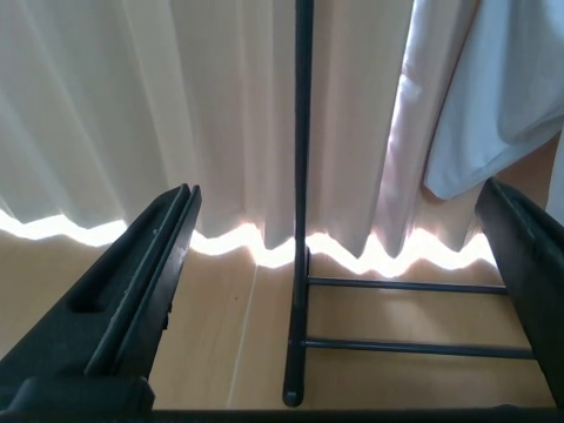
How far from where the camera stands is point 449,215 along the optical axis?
0.89 meters

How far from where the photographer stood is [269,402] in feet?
2.42

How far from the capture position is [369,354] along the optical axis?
79.5cm

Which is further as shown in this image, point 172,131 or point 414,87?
point 172,131

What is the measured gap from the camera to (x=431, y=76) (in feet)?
2.10

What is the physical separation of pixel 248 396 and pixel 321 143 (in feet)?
1.75

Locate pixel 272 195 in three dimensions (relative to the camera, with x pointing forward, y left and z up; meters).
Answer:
(0.886, 0.022, 0.036)

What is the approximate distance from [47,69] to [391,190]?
731 mm

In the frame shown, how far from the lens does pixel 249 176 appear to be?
0.91m

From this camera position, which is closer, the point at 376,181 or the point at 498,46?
the point at 498,46

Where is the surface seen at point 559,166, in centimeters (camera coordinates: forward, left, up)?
(49.0, -37.5, 6.1)

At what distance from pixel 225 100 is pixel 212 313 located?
47.6 centimetres

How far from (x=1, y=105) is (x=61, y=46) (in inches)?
9.06

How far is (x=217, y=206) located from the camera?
0.96 m

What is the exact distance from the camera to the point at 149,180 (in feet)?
3.11

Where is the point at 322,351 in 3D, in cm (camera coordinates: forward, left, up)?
(80.6, -8.6, -29.7)

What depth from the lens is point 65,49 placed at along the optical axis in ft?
2.38

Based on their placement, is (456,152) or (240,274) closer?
(456,152)

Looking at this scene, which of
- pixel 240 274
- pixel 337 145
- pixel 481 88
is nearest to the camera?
pixel 481 88

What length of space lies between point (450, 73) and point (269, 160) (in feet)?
1.27

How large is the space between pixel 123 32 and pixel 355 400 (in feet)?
2.66

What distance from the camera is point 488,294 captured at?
2.905 feet

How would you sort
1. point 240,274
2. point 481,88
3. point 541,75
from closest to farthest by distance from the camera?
point 541,75 < point 481,88 < point 240,274
